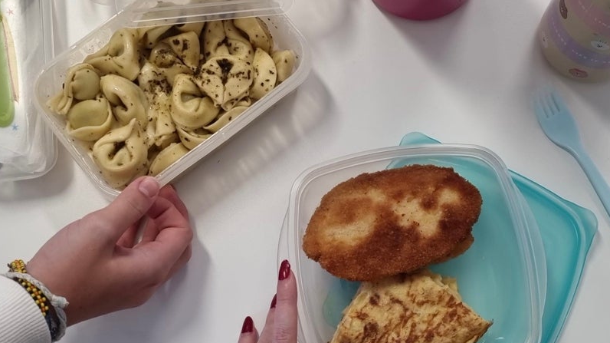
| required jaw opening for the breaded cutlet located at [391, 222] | 64 mm |
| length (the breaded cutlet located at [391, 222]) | 112 mm |
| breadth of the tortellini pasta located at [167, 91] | 89 mm |
